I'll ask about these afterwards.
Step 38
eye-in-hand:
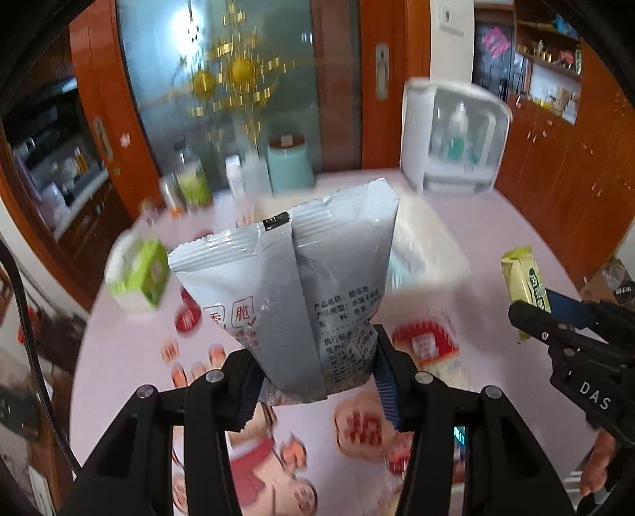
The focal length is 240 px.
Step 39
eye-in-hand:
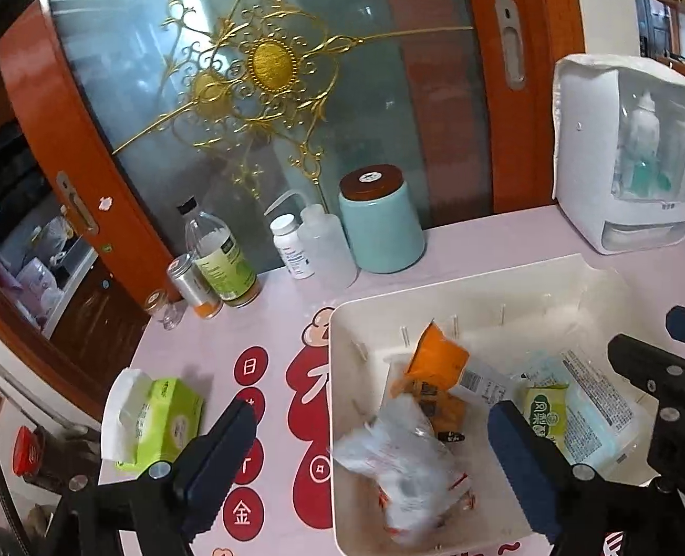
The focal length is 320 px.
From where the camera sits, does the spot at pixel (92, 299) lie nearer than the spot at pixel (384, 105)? no
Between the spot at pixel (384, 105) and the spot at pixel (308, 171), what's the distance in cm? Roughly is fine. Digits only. 16
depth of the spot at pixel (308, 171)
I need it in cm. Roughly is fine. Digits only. 50
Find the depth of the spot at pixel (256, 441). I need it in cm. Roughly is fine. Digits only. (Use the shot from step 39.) 34
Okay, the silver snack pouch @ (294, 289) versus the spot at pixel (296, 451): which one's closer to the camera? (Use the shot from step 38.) silver snack pouch @ (294, 289)
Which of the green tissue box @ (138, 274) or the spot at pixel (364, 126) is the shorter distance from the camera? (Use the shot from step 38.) green tissue box @ (138, 274)
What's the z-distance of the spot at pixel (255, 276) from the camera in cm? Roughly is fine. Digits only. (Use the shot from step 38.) 8
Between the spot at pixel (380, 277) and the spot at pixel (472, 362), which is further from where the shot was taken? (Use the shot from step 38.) spot at pixel (472, 362)
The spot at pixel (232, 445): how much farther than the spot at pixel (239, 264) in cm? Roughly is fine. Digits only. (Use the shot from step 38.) 17
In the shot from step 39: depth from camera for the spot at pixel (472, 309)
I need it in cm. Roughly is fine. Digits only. 34
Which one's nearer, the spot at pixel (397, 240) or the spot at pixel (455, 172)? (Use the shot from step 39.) spot at pixel (397, 240)
